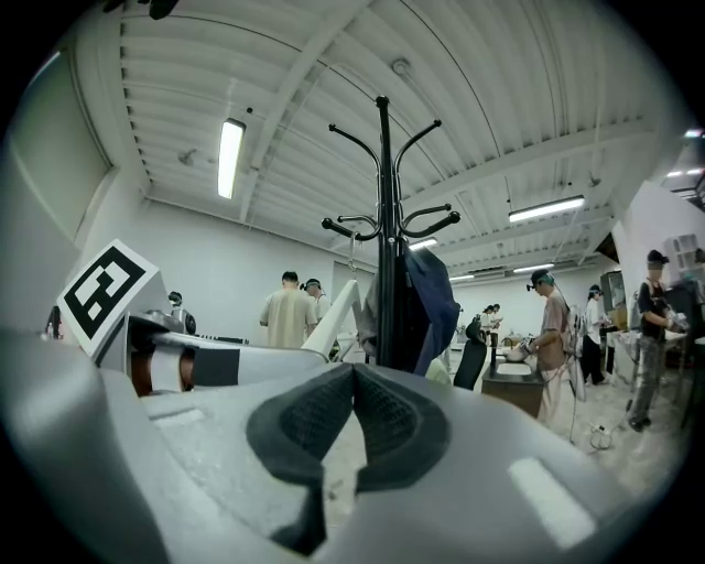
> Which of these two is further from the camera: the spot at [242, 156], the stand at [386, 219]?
The spot at [242, 156].
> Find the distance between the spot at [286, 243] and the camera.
11.7 feet.
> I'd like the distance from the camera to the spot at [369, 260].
14.2 feet.
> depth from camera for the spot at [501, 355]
4.2 feet.
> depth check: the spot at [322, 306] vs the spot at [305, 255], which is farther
The spot at [305, 255].
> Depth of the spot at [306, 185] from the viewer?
7.4 feet.
